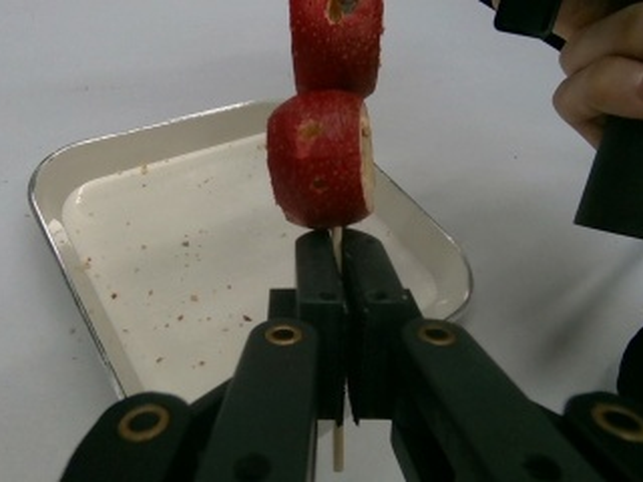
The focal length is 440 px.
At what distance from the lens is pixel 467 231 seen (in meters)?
0.24

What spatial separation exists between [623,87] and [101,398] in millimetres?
182

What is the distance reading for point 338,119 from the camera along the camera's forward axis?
0.08 metres

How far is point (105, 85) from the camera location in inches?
9.56

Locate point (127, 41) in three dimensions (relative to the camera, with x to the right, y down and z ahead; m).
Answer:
(-0.127, -0.131, 0.276)

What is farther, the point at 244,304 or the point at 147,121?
the point at 147,121

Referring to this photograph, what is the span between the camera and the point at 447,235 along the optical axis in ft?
0.67

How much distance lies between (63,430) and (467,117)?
30.0 centimetres

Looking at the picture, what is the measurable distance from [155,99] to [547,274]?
0.23 m

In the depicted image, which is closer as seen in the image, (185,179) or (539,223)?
(185,179)

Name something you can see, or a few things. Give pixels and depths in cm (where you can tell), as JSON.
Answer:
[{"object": "tray", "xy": [65, 171], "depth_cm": 18.2}, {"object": "skewer", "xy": [338, 452]}]

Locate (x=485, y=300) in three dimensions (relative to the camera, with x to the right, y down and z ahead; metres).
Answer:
(0.077, 0.028, 0.212)

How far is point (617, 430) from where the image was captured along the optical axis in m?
0.06

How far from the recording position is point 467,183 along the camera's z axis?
0.874 ft

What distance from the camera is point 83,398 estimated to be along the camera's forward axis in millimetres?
139

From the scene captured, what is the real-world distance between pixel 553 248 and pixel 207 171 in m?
0.19

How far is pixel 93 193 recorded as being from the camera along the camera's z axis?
0.624ft

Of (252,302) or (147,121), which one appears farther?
(147,121)
